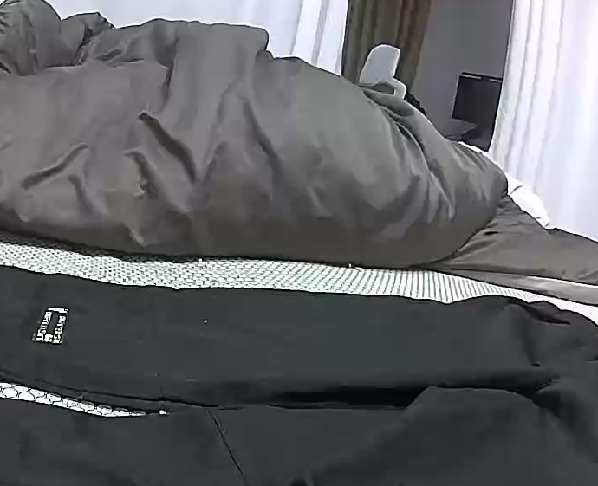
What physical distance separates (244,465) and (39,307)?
245mm

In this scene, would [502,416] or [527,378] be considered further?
[527,378]

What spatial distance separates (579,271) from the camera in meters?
0.863

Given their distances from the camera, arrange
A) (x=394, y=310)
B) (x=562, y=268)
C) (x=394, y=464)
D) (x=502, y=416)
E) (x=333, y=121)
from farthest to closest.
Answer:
(x=562, y=268), (x=333, y=121), (x=394, y=310), (x=502, y=416), (x=394, y=464)

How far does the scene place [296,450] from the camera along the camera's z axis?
28.6 cm

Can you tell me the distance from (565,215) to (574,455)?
2.615 meters

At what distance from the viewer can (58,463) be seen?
22.5 centimetres

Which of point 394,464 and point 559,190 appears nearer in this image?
point 394,464

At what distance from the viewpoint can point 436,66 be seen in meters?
4.628

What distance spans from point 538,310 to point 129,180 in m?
0.558

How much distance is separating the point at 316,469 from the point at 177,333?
7.54 inches

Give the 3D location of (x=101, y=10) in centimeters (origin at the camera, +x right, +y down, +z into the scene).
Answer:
(-68.6, -91.8, 180.3)

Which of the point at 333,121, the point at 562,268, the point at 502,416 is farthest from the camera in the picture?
the point at 562,268

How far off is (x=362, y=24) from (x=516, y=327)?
4.276 m

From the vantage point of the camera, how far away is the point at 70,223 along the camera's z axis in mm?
582

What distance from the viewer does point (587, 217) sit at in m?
2.588

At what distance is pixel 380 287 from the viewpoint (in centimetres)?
68.4

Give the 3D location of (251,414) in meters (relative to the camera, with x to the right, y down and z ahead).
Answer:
(-0.027, 0.105, 0.316)

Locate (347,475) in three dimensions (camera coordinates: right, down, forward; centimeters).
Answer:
(3.1, 12.1, 26.4)

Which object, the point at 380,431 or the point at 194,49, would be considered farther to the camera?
the point at 194,49

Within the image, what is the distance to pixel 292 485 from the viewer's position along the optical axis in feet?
0.823

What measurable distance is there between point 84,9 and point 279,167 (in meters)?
1.575

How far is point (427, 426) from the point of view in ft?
1.049
